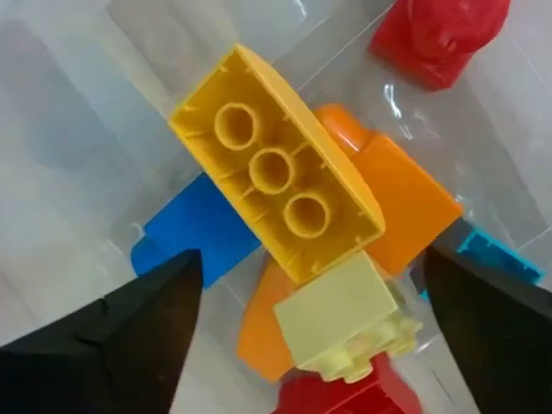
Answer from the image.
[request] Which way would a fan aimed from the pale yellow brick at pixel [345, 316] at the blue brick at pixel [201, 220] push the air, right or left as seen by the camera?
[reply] left
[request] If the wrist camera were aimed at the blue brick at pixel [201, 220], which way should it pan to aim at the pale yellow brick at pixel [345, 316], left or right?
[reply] right
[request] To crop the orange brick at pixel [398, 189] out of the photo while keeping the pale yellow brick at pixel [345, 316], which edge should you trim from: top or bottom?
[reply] top
